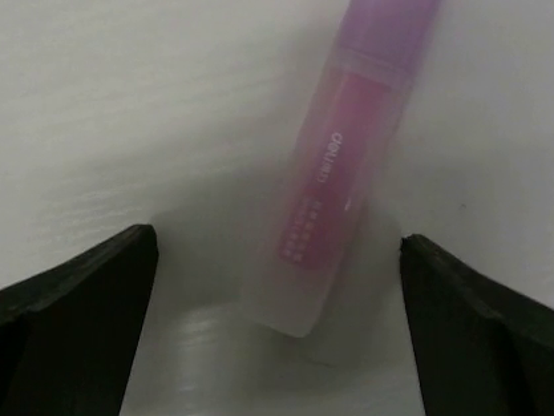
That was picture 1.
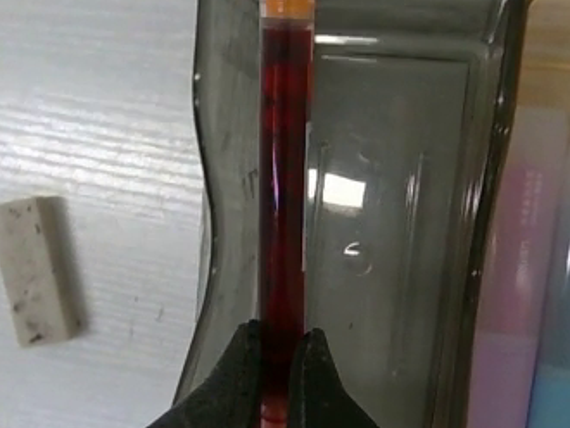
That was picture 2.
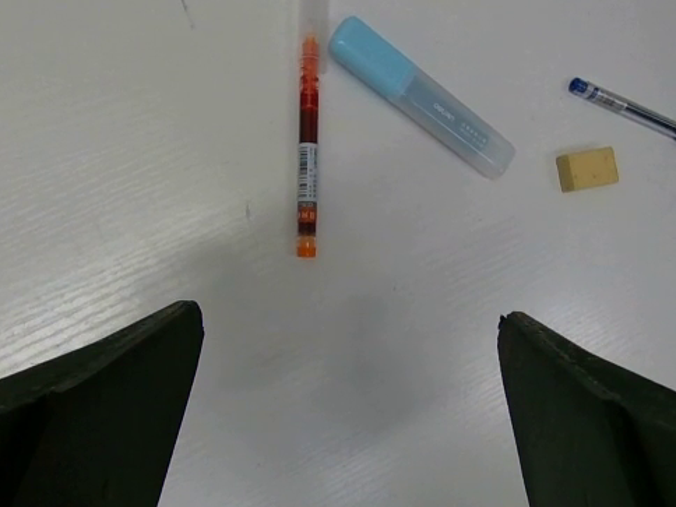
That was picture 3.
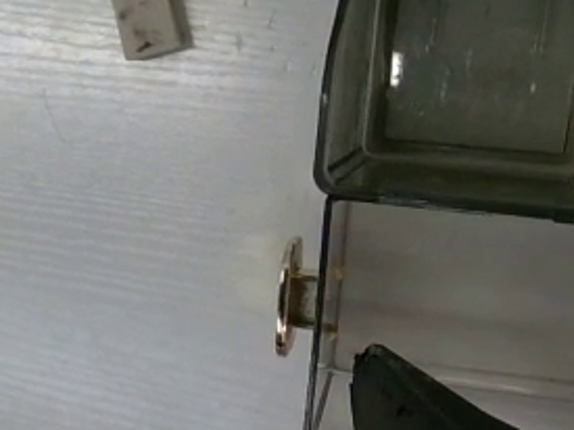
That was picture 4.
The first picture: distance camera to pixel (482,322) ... 8.4cm.
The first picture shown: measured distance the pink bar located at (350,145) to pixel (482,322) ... 7.7cm.
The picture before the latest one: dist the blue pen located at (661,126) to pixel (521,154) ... 10.3cm.
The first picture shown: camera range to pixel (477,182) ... 15.3cm.
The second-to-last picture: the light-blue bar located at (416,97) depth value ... 28.9cm.
